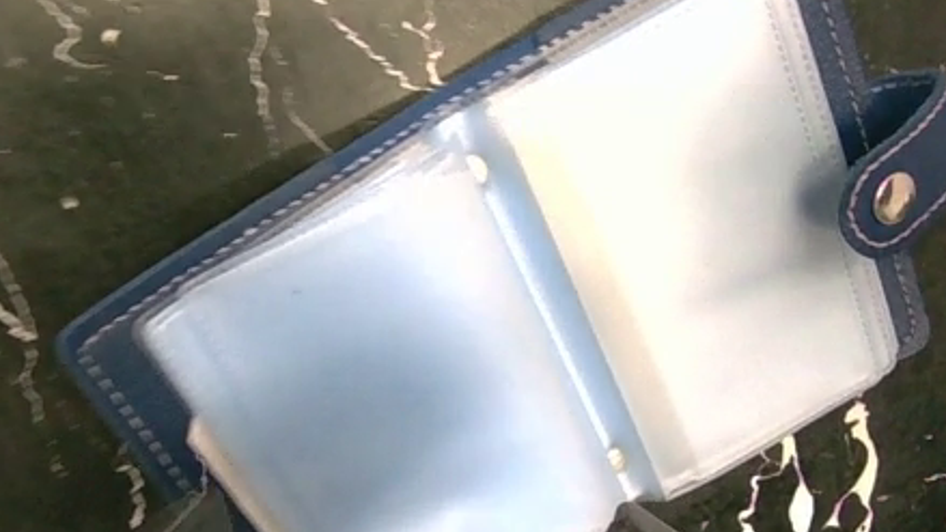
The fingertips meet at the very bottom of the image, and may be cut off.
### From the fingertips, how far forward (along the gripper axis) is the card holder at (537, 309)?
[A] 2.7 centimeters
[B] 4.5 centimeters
B

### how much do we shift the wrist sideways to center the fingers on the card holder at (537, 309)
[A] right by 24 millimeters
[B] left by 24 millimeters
A

